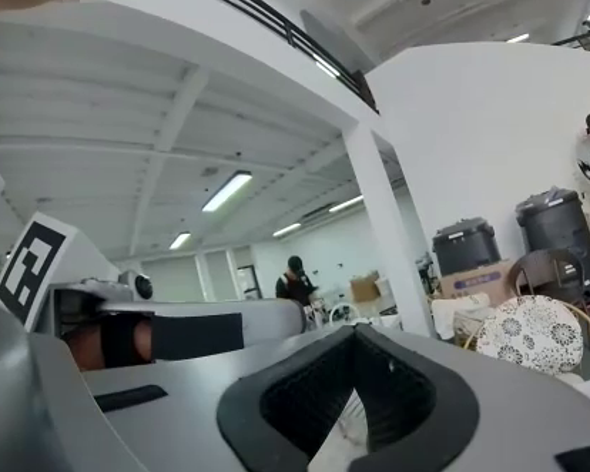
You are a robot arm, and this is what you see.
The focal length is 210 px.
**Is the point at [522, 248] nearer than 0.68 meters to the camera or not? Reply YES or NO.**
NO.

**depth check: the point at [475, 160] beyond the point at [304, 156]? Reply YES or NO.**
NO.

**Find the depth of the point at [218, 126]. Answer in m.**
1.98 meters.

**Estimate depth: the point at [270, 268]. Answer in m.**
6.40 meters.

